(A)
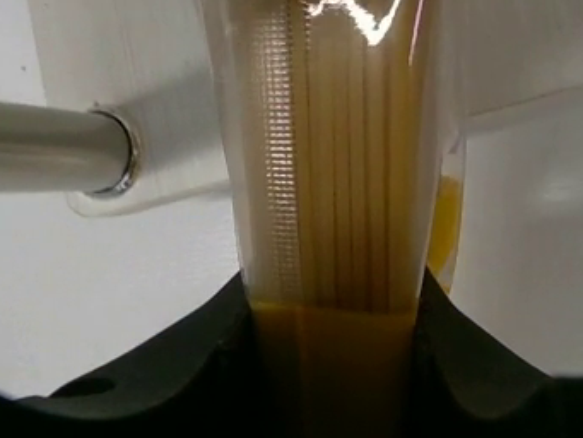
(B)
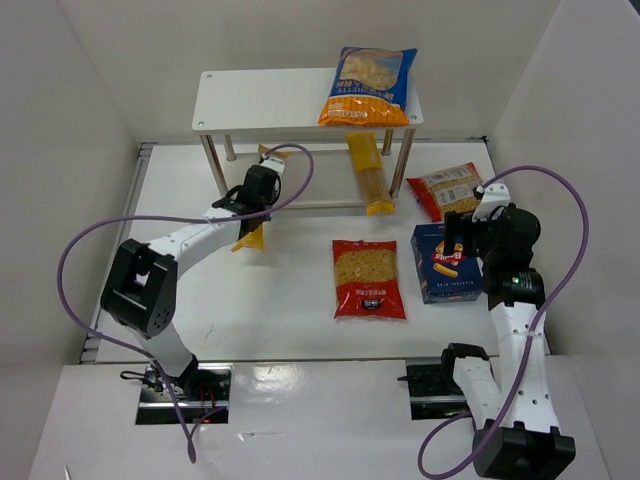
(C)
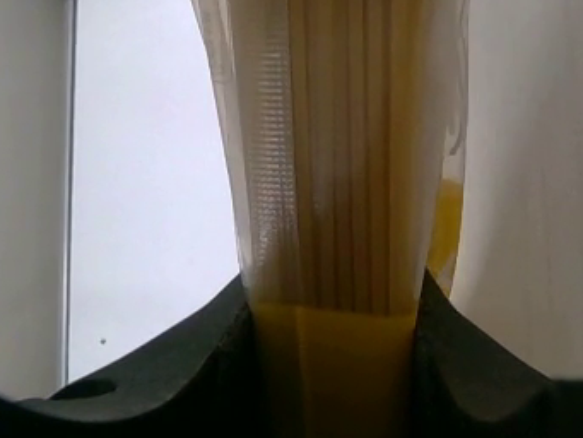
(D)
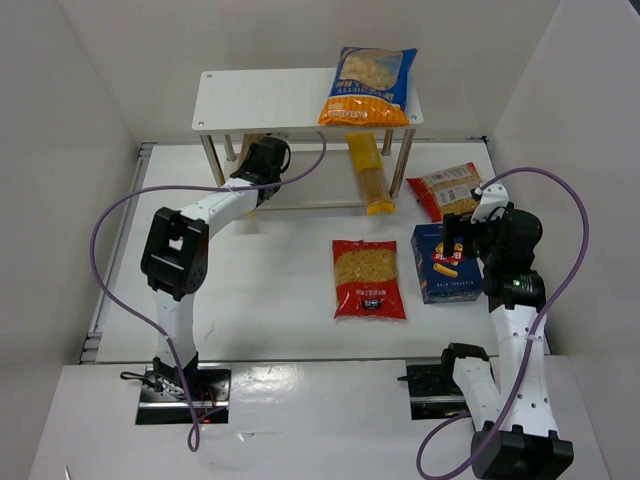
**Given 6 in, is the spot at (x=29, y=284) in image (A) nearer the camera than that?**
no

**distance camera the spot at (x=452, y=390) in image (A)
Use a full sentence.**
Seen from the camera, the spot at (x=452, y=390) in image (A) lies at a depth of 2.9 in.

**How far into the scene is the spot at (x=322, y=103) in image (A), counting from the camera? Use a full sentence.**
The estimated depth of the spot at (x=322, y=103) in image (A) from the camera is 3.6 in.

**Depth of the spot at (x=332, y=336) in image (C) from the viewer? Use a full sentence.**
The depth at the spot at (x=332, y=336) in image (C) is 3.9 in.

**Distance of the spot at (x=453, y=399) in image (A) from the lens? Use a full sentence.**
The spot at (x=453, y=399) in image (A) lies at roughly 2.8 in from the camera.

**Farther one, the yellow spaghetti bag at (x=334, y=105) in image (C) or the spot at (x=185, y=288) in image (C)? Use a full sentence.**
When the yellow spaghetti bag at (x=334, y=105) in image (C) and the spot at (x=185, y=288) in image (C) are compared by camera distance, the farther is the spot at (x=185, y=288) in image (C).

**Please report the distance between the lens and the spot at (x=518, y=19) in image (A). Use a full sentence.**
By my estimate, the spot at (x=518, y=19) in image (A) is 6.9 in from the camera.

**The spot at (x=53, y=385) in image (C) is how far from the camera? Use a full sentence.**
The camera is separated from the spot at (x=53, y=385) in image (C) by 20.9 in.

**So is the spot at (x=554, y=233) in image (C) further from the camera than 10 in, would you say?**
no

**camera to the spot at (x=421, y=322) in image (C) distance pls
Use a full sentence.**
The spot at (x=421, y=322) in image (C) appears at a camera distance of 3.9 in.

